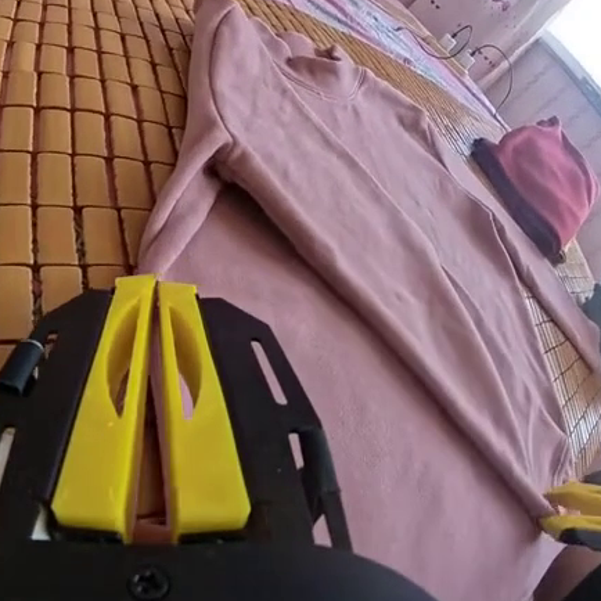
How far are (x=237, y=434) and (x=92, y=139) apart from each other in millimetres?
220

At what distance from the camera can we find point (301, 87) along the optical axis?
0.40 meters

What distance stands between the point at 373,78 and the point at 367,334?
41.3 centimetres

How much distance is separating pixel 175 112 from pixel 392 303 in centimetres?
22.1

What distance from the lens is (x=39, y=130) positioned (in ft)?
0.61

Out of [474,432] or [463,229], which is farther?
[463,229]

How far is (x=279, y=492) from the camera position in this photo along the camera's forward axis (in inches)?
2.67

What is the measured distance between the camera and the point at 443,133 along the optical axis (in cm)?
69.7

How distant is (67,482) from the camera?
56 millimetres

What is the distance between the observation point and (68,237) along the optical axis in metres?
0.17

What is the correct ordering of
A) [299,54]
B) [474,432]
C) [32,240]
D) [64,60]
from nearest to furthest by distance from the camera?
1. [32,240]
2. [64,60]
3. [474,432]
4. [299,54]

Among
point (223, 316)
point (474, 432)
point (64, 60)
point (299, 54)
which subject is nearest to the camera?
point (223, 316)

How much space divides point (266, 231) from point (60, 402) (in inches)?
7.93

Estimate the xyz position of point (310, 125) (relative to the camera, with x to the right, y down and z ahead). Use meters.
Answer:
(0.017, -0.165, 0.357)

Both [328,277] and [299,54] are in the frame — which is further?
[299,54]

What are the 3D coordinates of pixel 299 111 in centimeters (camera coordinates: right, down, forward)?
(0.8, -18.0, 35.6)

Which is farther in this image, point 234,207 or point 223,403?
point 234,207

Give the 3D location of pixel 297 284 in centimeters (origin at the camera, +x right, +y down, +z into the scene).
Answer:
(-0.2, -1.0, 25.1)

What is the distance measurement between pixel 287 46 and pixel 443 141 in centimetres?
28.9

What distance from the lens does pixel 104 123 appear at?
0.725ft

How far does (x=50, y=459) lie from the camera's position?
0.06 metres

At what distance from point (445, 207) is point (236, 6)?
0.33 m

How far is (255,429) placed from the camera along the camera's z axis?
0.256 feet
